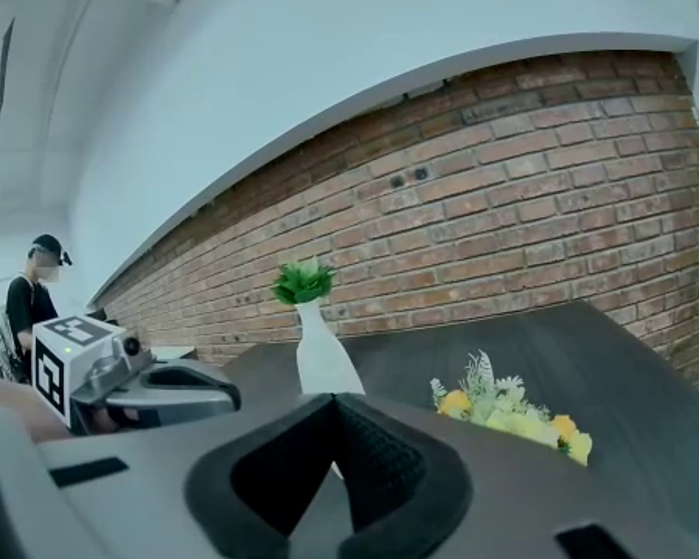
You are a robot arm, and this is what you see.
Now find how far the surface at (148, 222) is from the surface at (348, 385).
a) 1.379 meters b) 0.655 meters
a)

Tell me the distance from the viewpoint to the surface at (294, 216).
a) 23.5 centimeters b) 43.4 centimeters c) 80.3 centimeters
c)

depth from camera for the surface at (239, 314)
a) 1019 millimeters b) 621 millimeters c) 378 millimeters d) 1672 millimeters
a)

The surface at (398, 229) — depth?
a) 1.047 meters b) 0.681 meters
b)

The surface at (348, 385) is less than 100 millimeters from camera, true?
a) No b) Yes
a)

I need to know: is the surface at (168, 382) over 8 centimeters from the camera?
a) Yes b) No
a)

